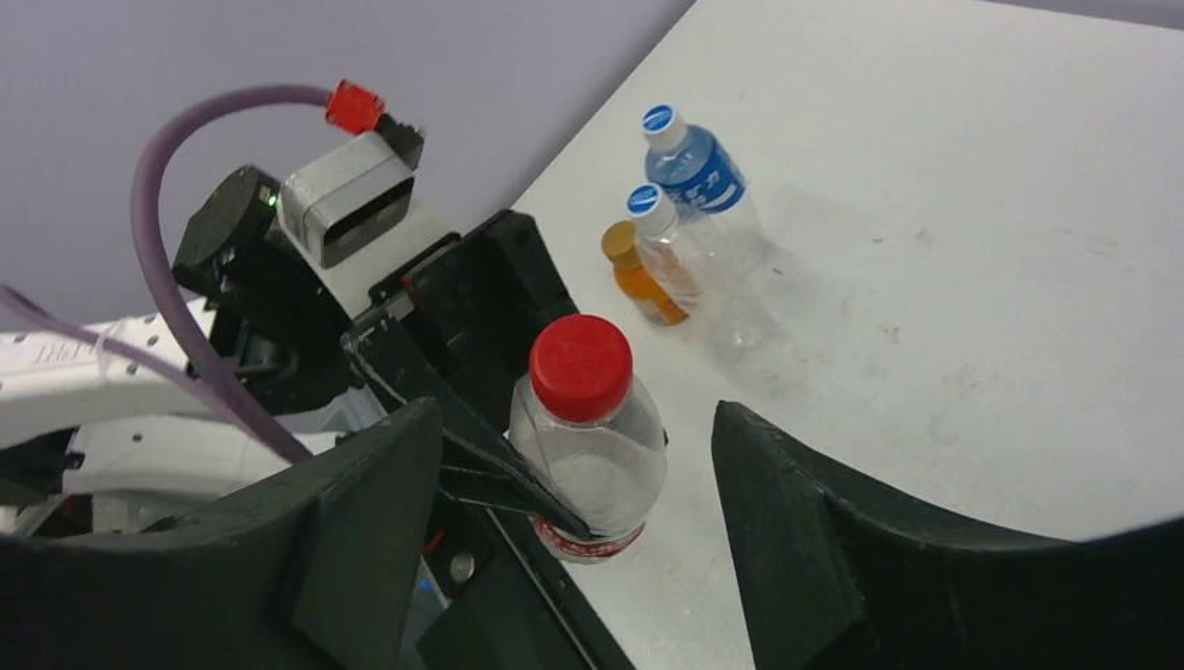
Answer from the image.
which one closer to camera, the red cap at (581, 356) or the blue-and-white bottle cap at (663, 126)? the red cap
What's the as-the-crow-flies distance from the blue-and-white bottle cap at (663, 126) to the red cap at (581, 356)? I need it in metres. 0.322 metres
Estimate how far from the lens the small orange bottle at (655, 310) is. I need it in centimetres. 60.7 centimetres
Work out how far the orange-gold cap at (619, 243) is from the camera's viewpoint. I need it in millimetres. 553 millimetres
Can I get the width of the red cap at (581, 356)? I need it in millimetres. 31 millimetres
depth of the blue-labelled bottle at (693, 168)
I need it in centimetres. 48.3 centimetres
